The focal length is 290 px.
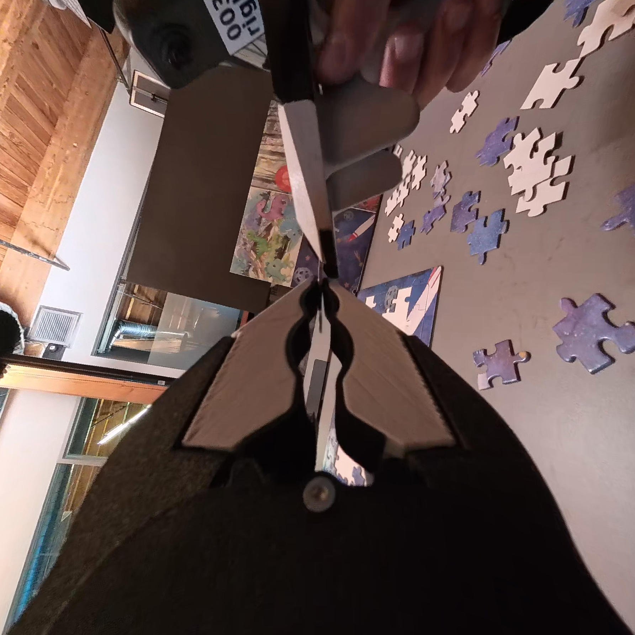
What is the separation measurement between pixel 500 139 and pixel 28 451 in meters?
4.385

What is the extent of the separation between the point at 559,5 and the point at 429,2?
0.164 metres

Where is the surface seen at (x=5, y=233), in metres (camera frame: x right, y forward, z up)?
(-3.247, 3.046, 0.880)

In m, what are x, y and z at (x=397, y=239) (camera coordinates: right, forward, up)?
(0.106, 0.371, 0.103)

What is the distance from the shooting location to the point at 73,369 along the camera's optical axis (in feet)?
4.351

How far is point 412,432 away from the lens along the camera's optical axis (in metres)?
0.067

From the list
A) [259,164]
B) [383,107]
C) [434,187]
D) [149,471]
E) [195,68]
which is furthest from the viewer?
[259,164]

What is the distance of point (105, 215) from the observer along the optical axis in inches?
132.75

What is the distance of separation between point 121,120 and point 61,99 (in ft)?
1.863

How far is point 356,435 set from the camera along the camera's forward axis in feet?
0.236

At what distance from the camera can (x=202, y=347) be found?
3.671 meters

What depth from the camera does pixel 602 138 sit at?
152 millimetres

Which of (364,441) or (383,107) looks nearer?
(364,441)

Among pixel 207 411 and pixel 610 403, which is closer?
pixel 207 411

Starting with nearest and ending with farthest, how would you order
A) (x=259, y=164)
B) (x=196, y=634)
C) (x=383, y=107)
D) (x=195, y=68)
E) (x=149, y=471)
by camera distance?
(x=196, y=634) < (x=149, y=471) < (x=383, y=107) < (x=195, y=68) < (x=259, y=164)

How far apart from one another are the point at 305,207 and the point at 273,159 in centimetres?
42.4

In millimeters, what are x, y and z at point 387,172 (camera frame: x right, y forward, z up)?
(41, 162, 84)

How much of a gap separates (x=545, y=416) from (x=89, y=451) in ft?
14.892

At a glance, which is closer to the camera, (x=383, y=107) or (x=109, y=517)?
(x=109, y=517)

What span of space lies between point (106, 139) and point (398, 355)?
4.700 metres

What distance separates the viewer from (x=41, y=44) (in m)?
2.831

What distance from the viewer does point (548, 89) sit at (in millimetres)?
190

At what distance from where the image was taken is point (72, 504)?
11.412 ft
